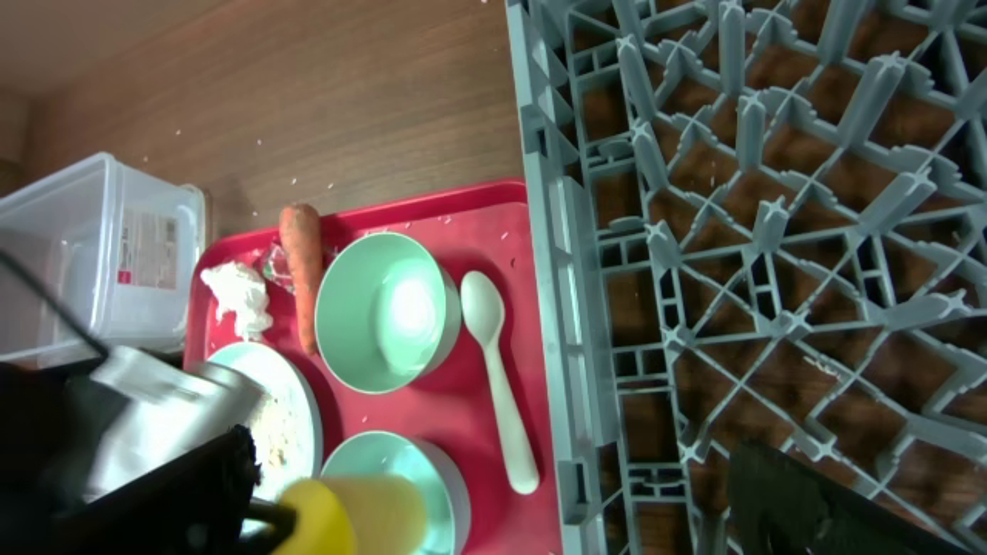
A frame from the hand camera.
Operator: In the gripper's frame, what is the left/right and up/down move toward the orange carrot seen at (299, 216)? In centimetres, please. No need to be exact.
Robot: left: 16 cm, down: 6 cm
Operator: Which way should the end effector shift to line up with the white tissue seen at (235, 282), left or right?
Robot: left
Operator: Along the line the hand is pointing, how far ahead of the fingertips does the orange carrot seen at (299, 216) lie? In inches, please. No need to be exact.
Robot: 13 in
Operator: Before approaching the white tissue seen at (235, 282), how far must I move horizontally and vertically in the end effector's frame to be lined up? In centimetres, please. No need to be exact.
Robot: left: 23 cm, down: 12 cm
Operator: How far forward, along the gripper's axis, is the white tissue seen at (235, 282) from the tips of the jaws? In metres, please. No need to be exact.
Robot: 0.33 m
